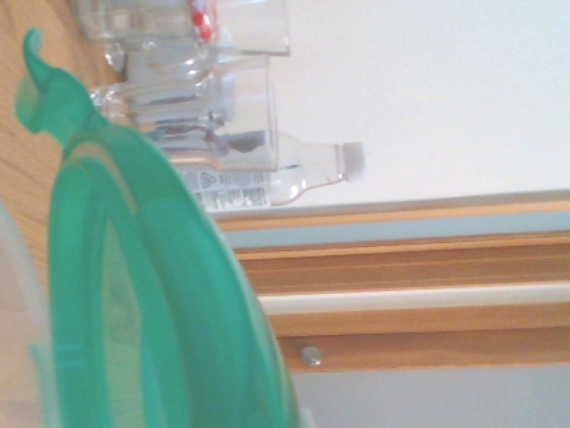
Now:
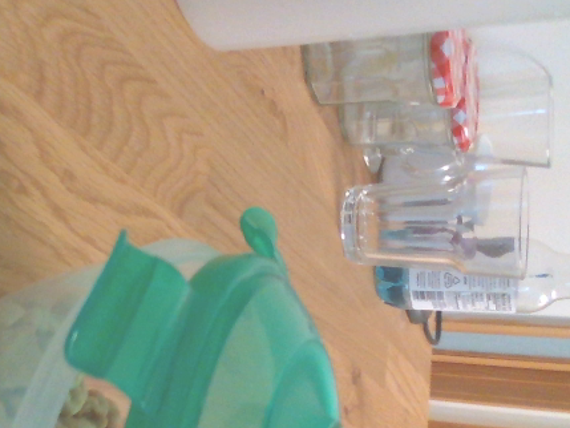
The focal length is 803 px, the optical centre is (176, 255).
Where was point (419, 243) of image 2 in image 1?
[172, 144]
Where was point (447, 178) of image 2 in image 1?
[192, 72]
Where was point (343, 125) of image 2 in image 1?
[77, 18]
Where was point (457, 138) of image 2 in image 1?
[198, 28]
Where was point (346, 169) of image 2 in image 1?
[88, 68]
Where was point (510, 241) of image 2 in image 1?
[260, 134]
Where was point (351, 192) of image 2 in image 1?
[97, 93]
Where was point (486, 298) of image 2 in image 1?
[243, 194]
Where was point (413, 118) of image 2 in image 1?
[152, 7]
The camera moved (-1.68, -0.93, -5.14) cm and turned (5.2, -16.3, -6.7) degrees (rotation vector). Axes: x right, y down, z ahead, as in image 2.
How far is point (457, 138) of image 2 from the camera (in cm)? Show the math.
Same point in image 1: (198, 28)
Lens distortion: small
Without the rotation = (198, 28) rotated by (-5.2, 16.3, 6.7) degrees = (455, 113)
Shift in y = 113 - 138 = -25 px
Pixels from centre = 113 - 255 = -142 px
Depth = (focal length · move down - pixels from centre · move ahead) / shift = (803 · (-0.93) - (-142) · (-5.14)) / (-25) = (-746.79 - 729.88) / (-25) = -1476.67 / (-25) = 59.1 cm
